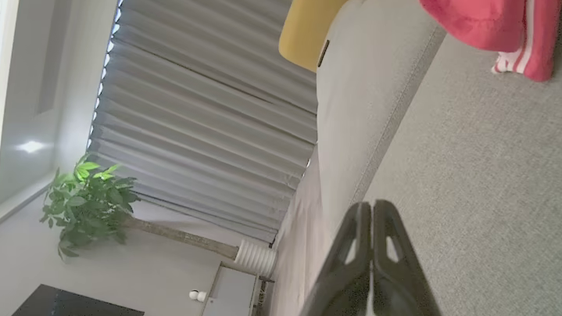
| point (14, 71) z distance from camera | 3.34m |
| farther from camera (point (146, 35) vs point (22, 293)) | Point (146, 35) |
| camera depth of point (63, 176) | 3.66m |
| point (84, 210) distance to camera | 3.46m |
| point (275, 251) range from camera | 3.91m |
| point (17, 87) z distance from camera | 3.41m |
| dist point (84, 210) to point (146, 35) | 1.62m |
